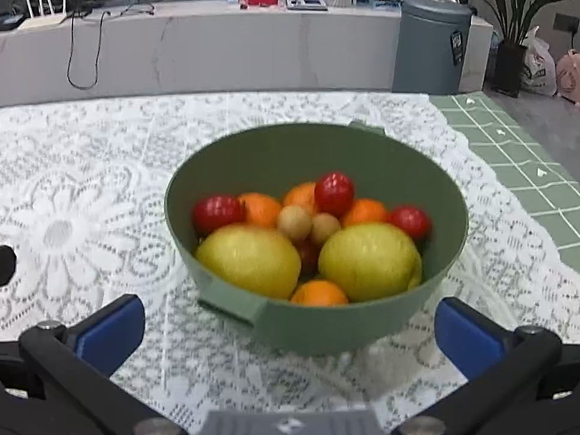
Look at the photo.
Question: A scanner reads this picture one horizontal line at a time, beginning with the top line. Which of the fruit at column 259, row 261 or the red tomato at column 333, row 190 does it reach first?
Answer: the red tomato

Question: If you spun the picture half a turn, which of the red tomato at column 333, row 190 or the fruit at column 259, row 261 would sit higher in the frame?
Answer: the fruit

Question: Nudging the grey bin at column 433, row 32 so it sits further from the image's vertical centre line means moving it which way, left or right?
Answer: right

